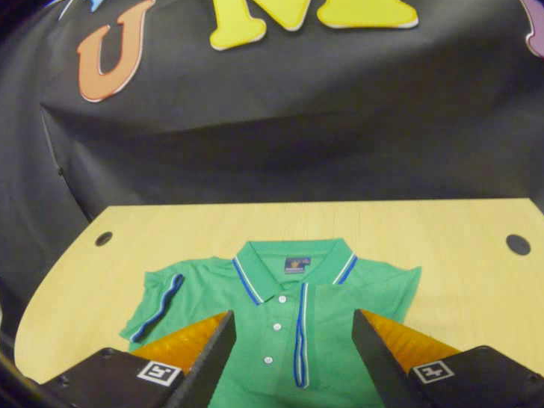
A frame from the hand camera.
point (x=451, y=66) distance from lens = 22 cm
point (x=145, y=201) distance from lens = 67 cm
point (x=389, y=50) distance from lens = 24 cm
